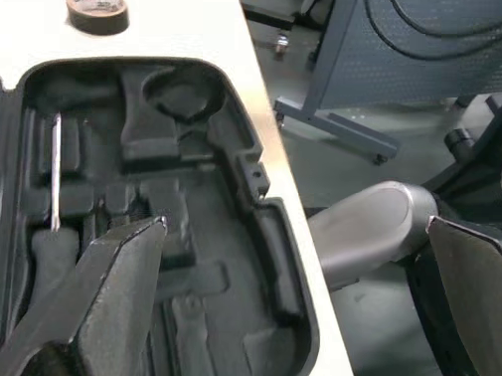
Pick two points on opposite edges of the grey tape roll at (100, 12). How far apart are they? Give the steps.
Real size: about 4.9 cm
Edge pixels: (68, 12), (126, 12)
Size in pixels = 126 - 68 = 58 px
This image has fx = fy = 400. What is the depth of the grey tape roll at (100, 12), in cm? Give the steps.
Depth = focal length * real size / size in pixels = 400 * 4.9 / 58 = 33.8 cm
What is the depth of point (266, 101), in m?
0.326
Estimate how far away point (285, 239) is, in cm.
22.0
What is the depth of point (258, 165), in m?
0.242
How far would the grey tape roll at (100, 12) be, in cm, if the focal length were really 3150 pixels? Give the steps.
Depth = focal length * real size / size in pixels = 3150 * 4.9 / 58 = 266.1 cm
